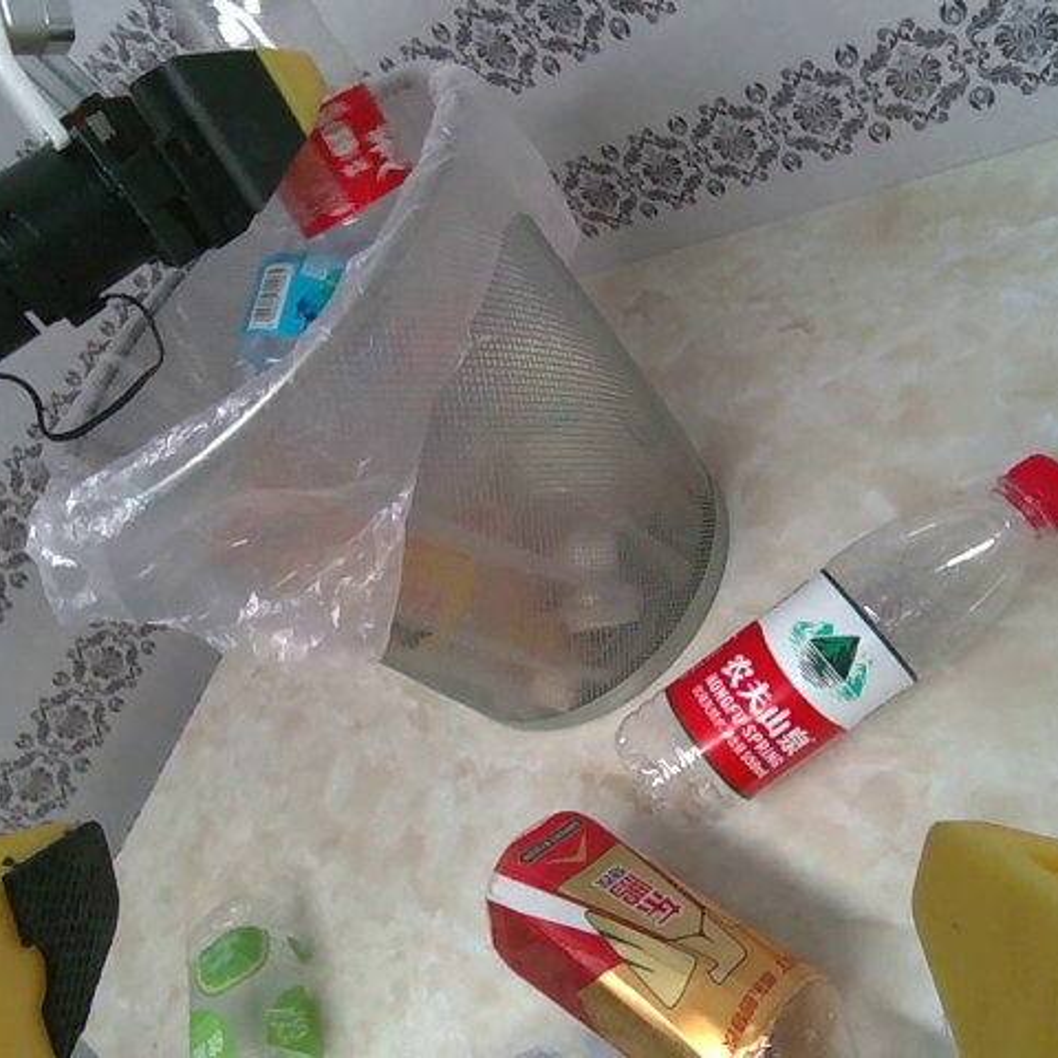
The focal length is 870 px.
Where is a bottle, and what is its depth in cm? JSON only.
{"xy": [918, 589], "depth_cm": 36.8}
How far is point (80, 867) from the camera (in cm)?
8.7
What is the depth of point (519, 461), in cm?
37.7
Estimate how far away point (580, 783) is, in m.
0.478
